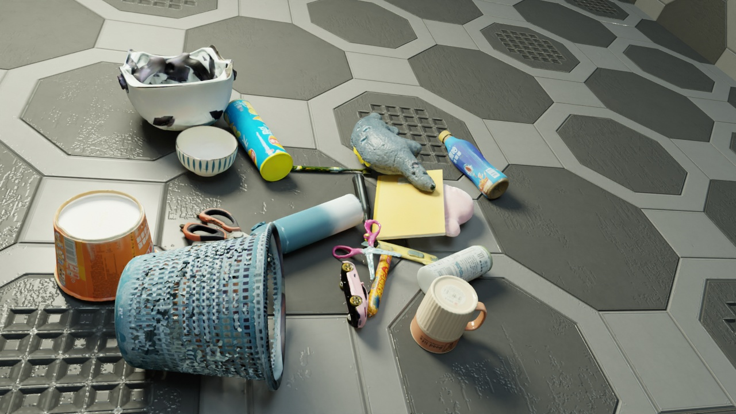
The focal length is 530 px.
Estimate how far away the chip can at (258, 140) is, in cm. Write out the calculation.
Edge pixels: (232, 100), (283, 177)
Real span parallel to the image plane ~ 19.7 cm
Span in the image = sqrt((283 - 232)**2 + (177 - 100)**2) = 92 px
Depth = focal length * real span / span in the image = 530 * 19.7 / 92 = 113.5 cm
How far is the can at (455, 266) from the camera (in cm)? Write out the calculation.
Edge pixels: (418, 285), (491, 255)
Real span parallel to the image plane ~ 14.5 cm
Span in the image = sqrt((491 - 418)**2 + (285 - 255)**2) = 79 px
Depth = focal length * real span / span in the image = 530 * 14.5 / 79 = 97.3 cm
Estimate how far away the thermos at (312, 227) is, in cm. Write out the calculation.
Edge pixels: (279, 237), (362, 207)
Real span parallel to the image plane ~ 16.2 cm
Span in the image = sqrt((362 - 279)**2 + (237 - 207)**2) = 88 px
Depth = focal length * real span / span in the image = 530 * 16.2 / 88 = 97.6 cm
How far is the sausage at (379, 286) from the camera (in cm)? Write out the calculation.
Edge pixels: (386, 255), (369, 317)
Real span parallel to the image plane ~ 11.4 cm
Span in the image = sqrt((386 - 369)**2 + (317 - 255)**2) = 64 px
Depth = focal length * real span / span in the image = 530 * 11.4 / 64 = 94.4 cm
